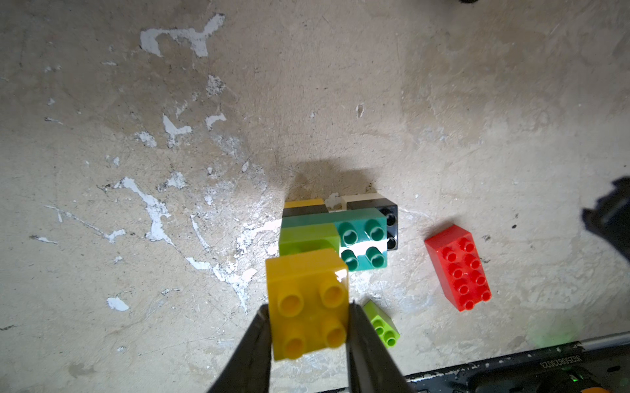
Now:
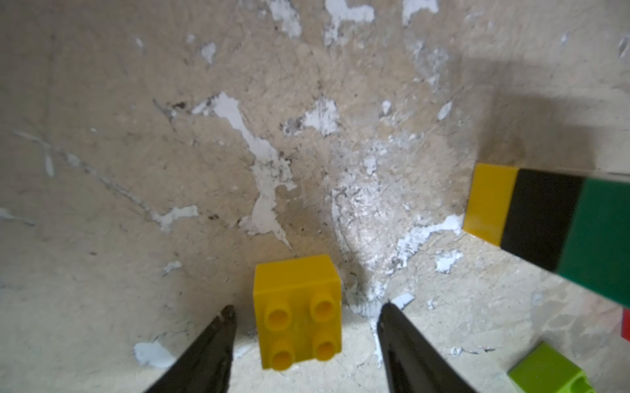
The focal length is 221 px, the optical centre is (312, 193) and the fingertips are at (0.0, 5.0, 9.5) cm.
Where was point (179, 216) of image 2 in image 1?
[117, 235]
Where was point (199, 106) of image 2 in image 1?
[116, 184]
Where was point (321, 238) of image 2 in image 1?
[190, 240]
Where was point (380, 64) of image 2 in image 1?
[200, 150]
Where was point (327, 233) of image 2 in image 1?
[193, 237]
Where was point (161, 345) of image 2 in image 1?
[119, 299]
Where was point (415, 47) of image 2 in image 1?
[218, 139]
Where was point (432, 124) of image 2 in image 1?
[239, 174]
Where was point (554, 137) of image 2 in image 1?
[326, 169]
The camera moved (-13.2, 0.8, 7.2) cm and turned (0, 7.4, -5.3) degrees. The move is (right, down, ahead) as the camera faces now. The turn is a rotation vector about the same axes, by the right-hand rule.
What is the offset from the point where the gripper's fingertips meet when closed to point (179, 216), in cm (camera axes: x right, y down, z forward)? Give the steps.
Match in image 1: (117, 235)
Lens distortion: small
Without the rotation = (117, 235) rotated by (0, -7.4, 5.3) degrees = (56, 219)
Disparity in x = 56 - 179 = -123 px
Pixels from centre = 56 - 312 = -256 px
Depth = (focal length * move right - pixels from centre * move ahead) / disparity = (221 * (-13.2) - (-256) * 7.2) / (-123) = (-2917.2 - (-1843.2)) / (-123) = -1074 / (-123) = 8.7 cm
Right of the camera = (x - centre x) * depth / focal length = (179 - 312) * 8.7 / 221 = -5.2 cm
Down from the camera = (y - centre y) * depth / focal length = (216 - 193) * 8.7 / 221 = 0.9 cm
Offset = (right, down, depth) - fingertips = (-5.2, 0.9, 8.7) - (0.0, 5.0, 9.5) = (-5.2, -4.1, -0.8) cm
Between the fingers? no
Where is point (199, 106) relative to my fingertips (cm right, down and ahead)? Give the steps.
Match in image 1: (116, 184)
Lens distortion: small
Without the rotation = (116, 184) rotated by (0, -7.4, 5.3) degrees = (60, 161)
Disparity in x = 60 - 199 = -139 px
Pixels from centre = 60 - 312 = -252 px
Depth = (focal length * move right - pixels from centre * move ahead) / disparity = (221 * (-13.2) - (-252) * 7.2) / (-139) = (-2917.2 - (-1814.4)) / (-139) = -1102.8 / (-139) = 7.9 cm
Right of the camera ~ -4.1 cm
Down from the camera ~ -2.9 cm
Offset = (right, down, depth) - fingertips = (-4.1, -2.9, 7.9) - (0.0, 5.0, 9.5) = (-4.1, -7.9, -1.6) cm
Between the fingers? no
